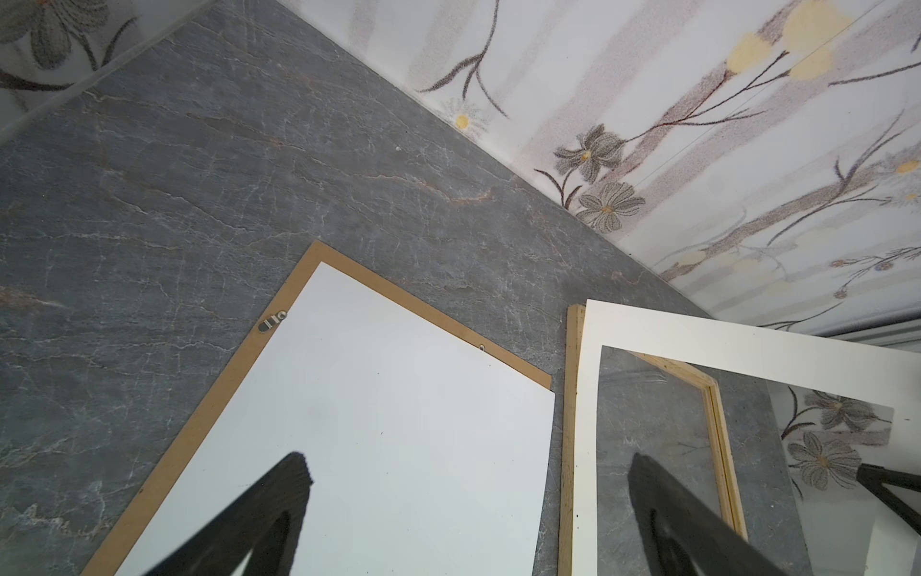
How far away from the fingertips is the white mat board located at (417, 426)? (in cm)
21.9
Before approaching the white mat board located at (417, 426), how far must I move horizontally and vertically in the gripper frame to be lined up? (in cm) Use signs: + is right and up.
(-4.7, -15.4)
